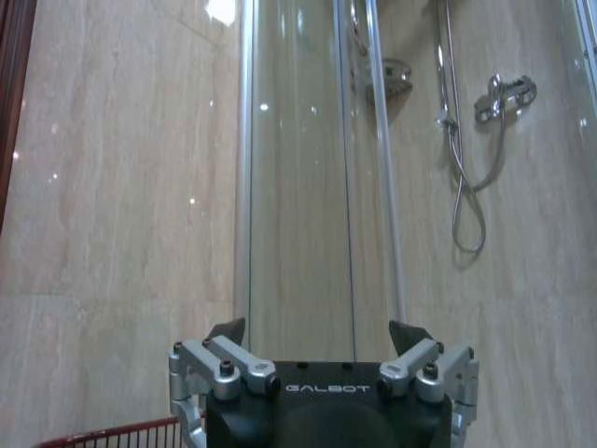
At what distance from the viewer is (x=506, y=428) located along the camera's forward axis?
3.567 ft

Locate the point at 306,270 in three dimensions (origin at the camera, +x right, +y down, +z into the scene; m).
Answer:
(0.000, 0.080, 0.724)

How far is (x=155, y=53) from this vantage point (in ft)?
2.639

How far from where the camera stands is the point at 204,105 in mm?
890

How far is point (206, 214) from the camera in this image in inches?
33.11

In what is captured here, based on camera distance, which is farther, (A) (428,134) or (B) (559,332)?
(A) (428,134)

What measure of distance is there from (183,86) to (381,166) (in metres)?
0.584

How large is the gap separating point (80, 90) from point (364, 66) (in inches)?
25.41

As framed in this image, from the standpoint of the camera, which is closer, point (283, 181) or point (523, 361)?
point (283, 181)

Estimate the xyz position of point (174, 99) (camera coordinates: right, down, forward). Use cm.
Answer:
(-36.2, -26.0, 82.6)

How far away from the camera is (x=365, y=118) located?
0.686 m

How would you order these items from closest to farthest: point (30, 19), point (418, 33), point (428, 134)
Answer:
1. point (30, 19)
2. point (428, 134)
3. point (418, 33)

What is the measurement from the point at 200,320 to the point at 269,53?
0.653m

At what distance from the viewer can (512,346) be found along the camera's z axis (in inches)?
43.84

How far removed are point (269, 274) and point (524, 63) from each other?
3.953ft

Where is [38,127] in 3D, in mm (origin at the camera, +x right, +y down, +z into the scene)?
(-545, -148, 605)

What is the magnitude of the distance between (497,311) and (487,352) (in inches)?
4.92

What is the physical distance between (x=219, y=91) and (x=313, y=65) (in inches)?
12.49

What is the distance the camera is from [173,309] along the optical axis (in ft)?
2.426

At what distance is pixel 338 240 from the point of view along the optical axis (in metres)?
0.670

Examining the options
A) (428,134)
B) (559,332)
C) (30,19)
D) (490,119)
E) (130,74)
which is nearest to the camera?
(30,19)

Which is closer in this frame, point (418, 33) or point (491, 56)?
point (491, 56)

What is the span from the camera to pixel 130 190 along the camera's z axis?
0.710 metres
